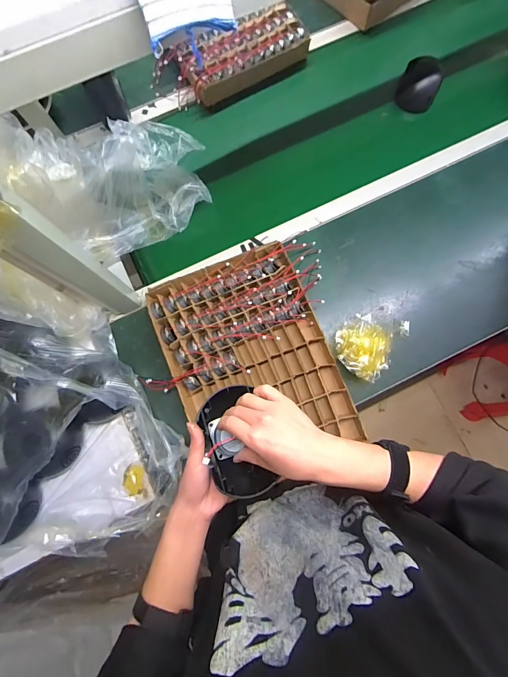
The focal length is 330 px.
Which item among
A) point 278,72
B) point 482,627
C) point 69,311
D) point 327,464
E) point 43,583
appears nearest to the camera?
point 482,627

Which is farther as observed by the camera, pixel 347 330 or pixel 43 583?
pixel 43 583

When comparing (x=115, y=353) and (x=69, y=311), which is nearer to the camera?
(x=69, y=311)

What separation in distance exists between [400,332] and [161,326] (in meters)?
0.513

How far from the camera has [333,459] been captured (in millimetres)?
355

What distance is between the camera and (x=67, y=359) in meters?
0.621

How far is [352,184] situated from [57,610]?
1707mm

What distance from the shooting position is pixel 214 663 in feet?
0.842

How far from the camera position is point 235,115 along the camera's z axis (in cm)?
88.2

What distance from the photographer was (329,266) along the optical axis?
0.753 metres

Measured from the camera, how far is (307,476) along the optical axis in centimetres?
35.2

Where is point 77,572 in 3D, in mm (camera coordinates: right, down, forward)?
(-669, 885, 1230)

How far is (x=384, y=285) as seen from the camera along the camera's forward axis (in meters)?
0.745

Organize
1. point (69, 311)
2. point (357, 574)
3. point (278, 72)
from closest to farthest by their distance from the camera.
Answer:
1. point (357, 574)
2. point (69, 311)
3. point (278, 72)

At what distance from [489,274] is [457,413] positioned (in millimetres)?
820

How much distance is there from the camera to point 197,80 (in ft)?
2.561

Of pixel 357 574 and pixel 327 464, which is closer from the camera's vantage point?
pixel 357 574

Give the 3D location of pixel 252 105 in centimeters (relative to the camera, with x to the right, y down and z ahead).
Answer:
(-0.4, -63.2, 88.2)

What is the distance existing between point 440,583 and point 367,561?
0.061 m

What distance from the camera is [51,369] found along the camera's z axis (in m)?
0.596

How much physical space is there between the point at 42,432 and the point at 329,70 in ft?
3.798

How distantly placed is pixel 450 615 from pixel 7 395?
0.704 metres

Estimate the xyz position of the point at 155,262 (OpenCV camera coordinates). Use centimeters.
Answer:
(-25.6, -19.6, 84.1)
